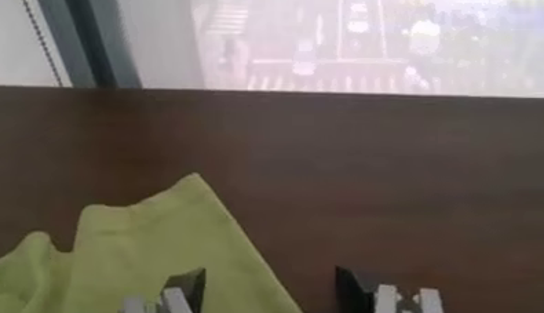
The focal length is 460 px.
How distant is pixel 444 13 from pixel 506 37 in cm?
7.7

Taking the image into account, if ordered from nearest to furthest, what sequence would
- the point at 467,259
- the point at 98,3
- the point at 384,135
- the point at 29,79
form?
the point at 467,259, the point at 384,135, the point at 98,3, the point at 29,79

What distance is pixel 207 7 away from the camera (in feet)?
1.787

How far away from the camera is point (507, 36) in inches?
20.45

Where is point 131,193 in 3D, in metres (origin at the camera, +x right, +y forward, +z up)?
(-0.095, 0.300, -0.025)

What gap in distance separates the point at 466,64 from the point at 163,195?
416 millimetres

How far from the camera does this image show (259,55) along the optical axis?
57.8 cm

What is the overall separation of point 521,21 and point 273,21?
272 mm

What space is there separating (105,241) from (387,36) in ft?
1.342

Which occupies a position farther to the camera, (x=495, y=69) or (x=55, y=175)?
(x=495, y=69)

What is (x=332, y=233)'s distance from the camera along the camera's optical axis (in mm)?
267

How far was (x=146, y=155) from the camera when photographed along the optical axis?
1.077 ft

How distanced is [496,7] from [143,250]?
45.0 cm

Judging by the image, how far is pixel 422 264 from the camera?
0.817 feet

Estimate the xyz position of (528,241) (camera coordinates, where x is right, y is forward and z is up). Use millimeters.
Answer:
(142, 256, -48)

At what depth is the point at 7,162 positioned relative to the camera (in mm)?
332

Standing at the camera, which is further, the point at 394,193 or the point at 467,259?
the point at 394,193

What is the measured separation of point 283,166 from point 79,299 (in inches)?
5.98

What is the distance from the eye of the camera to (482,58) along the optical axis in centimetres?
54.0

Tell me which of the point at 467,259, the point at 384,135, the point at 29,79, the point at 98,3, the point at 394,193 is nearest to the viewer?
the point at 467,259

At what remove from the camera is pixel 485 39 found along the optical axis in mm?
525

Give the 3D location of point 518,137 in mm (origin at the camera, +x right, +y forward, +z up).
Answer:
(170, 321, 13)

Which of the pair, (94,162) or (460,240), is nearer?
(460,240)
